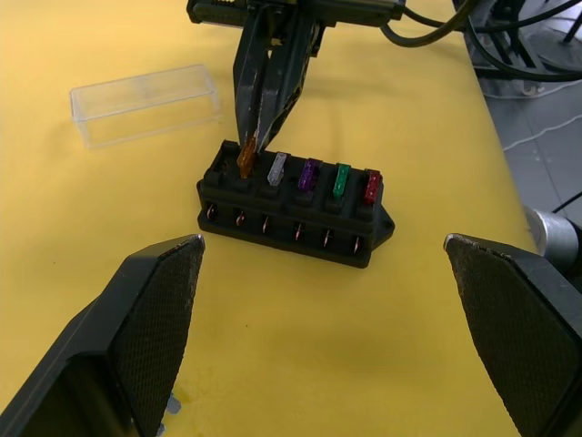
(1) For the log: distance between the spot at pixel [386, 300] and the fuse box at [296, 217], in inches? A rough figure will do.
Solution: 2 inches.
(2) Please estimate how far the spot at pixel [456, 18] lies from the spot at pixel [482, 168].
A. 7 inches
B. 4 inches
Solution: B. 4 inches
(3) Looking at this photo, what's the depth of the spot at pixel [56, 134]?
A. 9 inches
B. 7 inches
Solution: A. 9 inches
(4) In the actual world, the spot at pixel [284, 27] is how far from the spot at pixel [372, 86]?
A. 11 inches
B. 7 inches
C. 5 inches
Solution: C. 5 inches
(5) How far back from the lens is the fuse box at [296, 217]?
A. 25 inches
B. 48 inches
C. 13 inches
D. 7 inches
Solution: D. 7 inches
